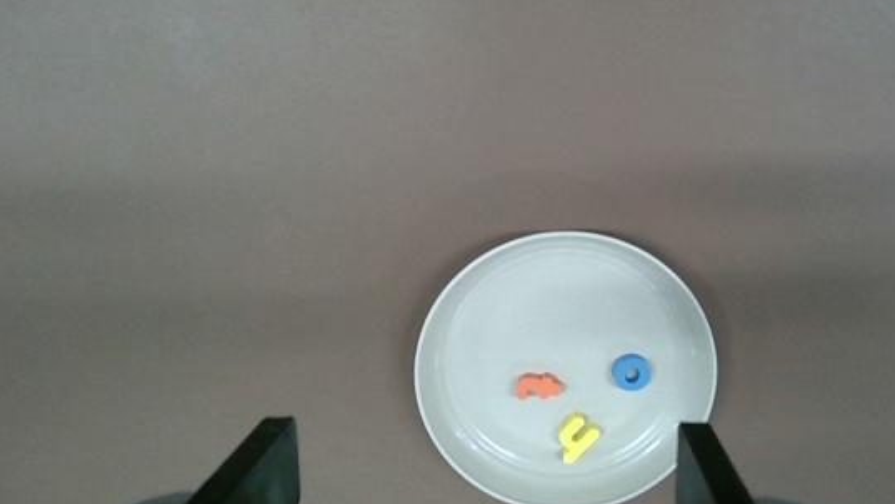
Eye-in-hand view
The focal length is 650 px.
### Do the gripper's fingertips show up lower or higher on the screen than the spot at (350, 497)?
higher

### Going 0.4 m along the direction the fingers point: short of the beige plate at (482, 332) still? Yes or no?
no

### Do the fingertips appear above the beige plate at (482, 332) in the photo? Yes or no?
no

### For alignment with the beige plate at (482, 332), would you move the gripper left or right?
left

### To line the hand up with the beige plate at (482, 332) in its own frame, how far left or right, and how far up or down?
left 0.023 m; down 0.060 m

